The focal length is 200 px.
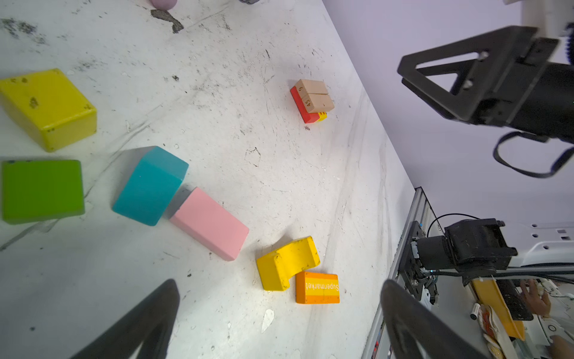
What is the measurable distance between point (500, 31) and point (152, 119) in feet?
0.965

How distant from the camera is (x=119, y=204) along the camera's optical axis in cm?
14.0

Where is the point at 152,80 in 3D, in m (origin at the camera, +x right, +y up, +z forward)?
(-0.121, 0.085, 0.190)

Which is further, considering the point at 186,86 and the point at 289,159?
the point at 289,159

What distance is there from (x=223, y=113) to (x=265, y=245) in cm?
14.5

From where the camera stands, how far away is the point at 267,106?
0.949ft

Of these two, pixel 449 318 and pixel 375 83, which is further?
pixel 375 83

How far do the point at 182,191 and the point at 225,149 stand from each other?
2.47 inches

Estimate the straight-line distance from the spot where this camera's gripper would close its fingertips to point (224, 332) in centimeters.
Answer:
10.3

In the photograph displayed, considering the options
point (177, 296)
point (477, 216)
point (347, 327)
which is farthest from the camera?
point (477, 216)

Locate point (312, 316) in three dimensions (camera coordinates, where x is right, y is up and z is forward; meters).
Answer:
(0.033, -0.143, 0.221)

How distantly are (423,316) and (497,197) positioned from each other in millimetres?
802

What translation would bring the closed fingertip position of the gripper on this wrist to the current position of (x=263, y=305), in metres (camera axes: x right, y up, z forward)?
(-0.016, -0.062, 0.095)

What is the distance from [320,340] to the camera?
0.714ft

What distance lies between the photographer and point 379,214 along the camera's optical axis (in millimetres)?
415

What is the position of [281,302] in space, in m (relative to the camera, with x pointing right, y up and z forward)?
(0.000, -0.118, 0.202)

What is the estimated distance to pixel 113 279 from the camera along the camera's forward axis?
0.424ft

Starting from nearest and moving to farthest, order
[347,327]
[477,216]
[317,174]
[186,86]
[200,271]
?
1. [200,271]
2. [186,86]
3. [347,327]
4. [317,174]
5. [477,216]

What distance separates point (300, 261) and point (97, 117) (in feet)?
0.689

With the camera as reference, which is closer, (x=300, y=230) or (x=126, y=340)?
(x=126, y=340)

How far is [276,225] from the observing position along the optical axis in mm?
230

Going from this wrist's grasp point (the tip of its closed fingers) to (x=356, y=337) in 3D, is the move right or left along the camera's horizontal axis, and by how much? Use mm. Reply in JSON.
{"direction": "right", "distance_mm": 95}

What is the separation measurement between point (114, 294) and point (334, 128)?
388 millimetres

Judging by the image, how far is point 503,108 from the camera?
0.175 m

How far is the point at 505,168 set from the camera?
57.5 centimetres

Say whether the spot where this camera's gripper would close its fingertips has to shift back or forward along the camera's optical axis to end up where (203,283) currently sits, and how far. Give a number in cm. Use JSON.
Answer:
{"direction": "forward", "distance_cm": 6.8}

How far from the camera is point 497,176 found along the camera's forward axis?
23.14 inches
